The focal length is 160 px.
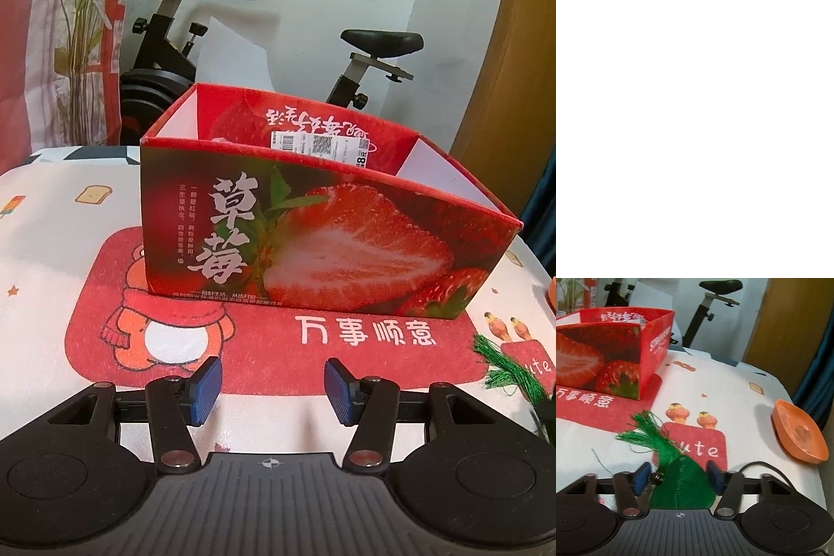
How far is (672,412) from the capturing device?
254 millimetres

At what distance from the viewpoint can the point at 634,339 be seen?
0.18 metres

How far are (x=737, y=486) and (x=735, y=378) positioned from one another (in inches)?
14.31

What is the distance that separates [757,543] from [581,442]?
220mm

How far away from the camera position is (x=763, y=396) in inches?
14.59

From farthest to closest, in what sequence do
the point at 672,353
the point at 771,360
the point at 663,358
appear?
1. the point at 771,360
2. the point at 672,353
3. the point at 663,358

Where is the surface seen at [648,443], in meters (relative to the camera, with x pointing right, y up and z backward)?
(-0.060, -0.034, -0.199)

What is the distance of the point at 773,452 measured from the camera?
0.24 m

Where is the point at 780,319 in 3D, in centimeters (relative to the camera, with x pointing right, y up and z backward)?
(36.5, 40.7, -49.8)

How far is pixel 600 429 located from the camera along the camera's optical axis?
19.6 cm

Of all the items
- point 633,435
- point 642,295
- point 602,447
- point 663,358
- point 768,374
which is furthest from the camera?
point 642,295

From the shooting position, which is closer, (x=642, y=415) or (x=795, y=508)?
(x=795, y=508)

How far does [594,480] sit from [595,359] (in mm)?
210

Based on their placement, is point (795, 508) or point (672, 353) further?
point (672, 353)

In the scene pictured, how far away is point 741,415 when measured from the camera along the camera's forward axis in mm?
286

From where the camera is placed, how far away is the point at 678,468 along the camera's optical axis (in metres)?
0.13

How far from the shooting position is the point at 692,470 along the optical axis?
5.26 inches

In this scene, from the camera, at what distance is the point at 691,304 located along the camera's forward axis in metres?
0.98

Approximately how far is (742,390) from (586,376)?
0.33 metres

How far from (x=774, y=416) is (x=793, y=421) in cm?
6.5

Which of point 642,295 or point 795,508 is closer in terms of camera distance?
point 795,508

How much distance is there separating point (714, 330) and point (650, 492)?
1.25m

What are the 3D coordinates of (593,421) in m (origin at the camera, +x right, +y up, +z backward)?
(-0.151, -0.005, -0.202)
